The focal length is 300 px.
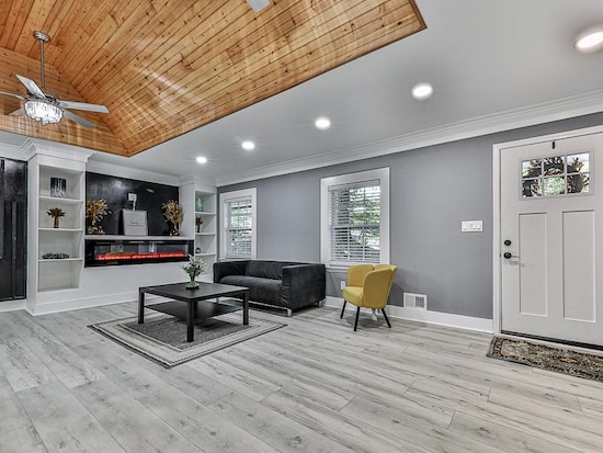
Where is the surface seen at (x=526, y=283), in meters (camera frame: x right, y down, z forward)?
(2.47, 0.63, 3.36)

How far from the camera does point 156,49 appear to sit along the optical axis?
3.15 m

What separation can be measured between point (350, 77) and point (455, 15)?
0.90 meters

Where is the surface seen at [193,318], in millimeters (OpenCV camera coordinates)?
(-1151, 981, 3128)

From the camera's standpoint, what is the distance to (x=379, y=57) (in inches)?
97.0

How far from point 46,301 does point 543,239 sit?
651cm

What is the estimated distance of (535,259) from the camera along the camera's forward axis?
3332 millimetres

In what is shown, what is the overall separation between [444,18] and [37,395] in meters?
3.78

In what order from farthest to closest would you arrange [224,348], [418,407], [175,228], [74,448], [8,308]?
[175,228] > [8,308] > [224,348] > [418,407] > [74,448]

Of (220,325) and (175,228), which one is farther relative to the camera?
(175,228)

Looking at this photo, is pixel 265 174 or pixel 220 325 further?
pixel 265 174

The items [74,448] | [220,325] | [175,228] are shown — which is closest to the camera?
[74,448]

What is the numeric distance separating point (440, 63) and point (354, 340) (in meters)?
2.74

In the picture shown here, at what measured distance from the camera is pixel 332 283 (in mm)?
4905

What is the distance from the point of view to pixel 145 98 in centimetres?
387

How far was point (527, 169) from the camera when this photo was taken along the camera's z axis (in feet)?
11.3

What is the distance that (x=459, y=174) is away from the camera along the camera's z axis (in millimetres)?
3850

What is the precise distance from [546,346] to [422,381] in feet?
5.78

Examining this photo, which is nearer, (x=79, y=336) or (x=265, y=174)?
(x=79, y=336)

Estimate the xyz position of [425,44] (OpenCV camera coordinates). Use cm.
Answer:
(93, -136, 231)

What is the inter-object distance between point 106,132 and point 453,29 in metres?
4.96

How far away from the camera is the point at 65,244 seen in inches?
197

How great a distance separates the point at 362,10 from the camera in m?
2.26
